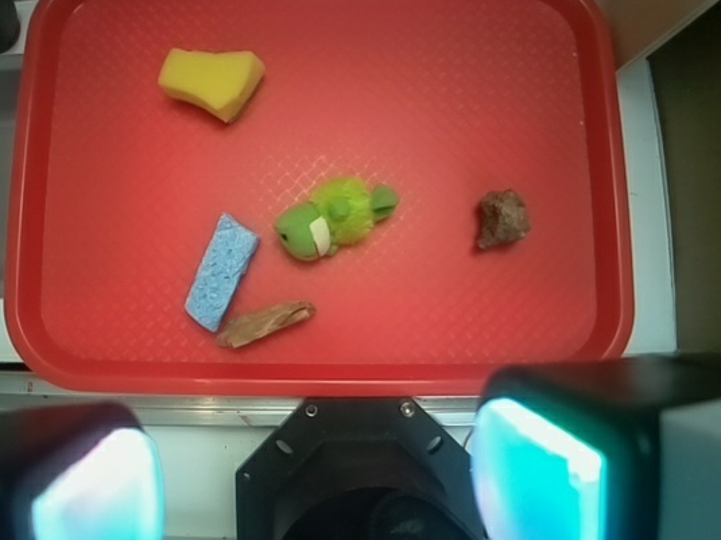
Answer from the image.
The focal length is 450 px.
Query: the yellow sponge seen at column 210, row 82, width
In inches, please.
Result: roughly 1.4 inches
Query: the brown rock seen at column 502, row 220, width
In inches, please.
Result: roughly 1.2 inches
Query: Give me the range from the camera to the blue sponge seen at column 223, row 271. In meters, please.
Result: It's 0.267 meters away.
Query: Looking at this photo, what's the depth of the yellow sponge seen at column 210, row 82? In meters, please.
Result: Depth: 0.267 meters.
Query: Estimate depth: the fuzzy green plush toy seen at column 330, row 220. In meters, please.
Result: Depth: 0.257 meters.
